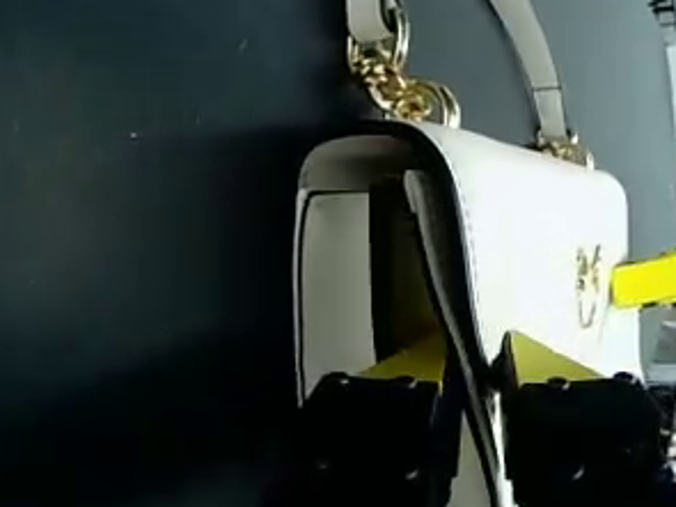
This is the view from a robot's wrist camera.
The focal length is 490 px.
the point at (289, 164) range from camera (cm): 12.7
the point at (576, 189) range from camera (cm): 15.6
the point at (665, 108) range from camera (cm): 94.5
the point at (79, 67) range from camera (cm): 8.4
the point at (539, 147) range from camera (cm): 24.6
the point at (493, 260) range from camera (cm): 10.8
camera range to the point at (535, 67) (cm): 22.8
